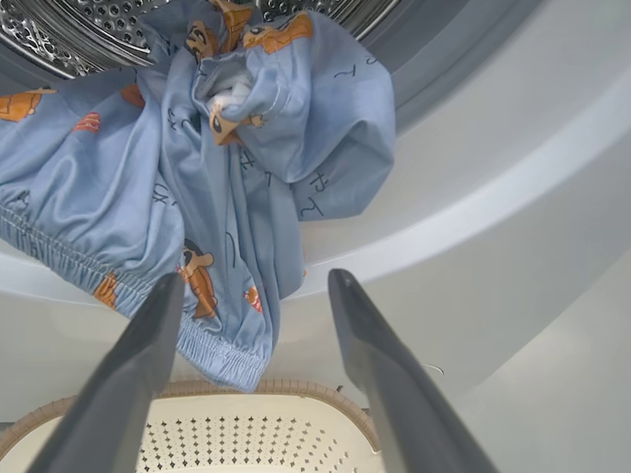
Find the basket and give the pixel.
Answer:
(250, 424)

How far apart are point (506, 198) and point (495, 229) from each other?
2.0cm

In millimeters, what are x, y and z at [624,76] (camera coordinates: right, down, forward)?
(124, -65, 162)

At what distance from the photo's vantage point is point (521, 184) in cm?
20.0

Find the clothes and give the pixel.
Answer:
(190, 179)

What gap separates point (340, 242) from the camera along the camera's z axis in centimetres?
21.4

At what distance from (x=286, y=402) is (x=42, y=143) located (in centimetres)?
25.2

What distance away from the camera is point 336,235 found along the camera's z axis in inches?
8.18

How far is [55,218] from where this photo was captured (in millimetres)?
118

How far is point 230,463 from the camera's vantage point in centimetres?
33.7

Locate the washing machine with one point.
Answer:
(521,201)

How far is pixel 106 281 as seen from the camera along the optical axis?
134mm

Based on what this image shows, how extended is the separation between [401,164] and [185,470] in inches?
12.66

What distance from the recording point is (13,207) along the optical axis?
0.380ft

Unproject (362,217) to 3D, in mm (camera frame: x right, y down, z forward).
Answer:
(24, -10, 199)

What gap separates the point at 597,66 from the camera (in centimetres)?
15.5
